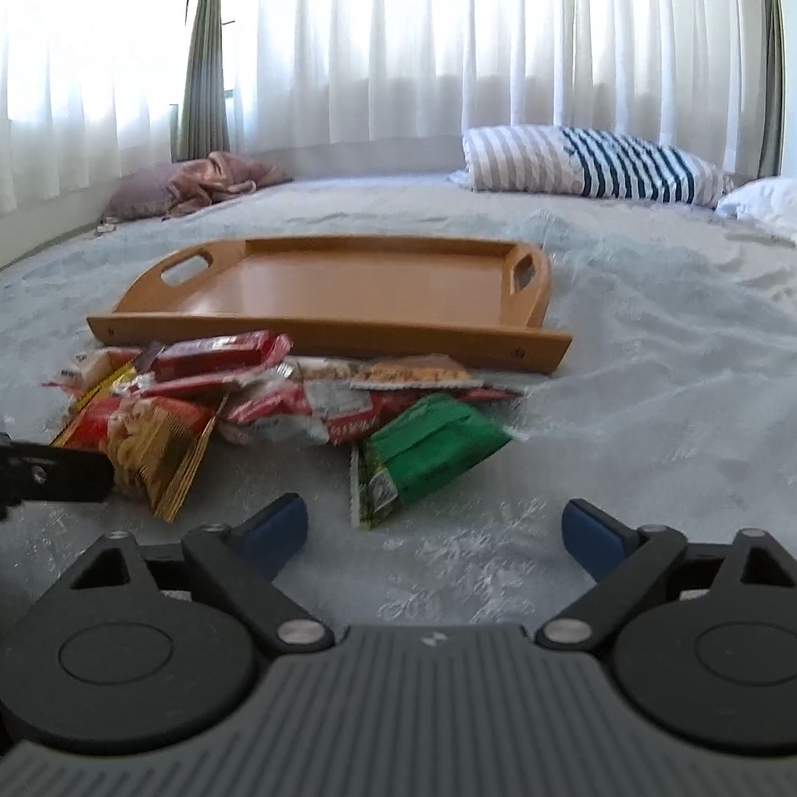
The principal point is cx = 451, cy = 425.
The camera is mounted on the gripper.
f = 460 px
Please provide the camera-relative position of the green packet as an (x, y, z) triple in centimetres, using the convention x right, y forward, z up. (-0.2, 16.8, -2.3)
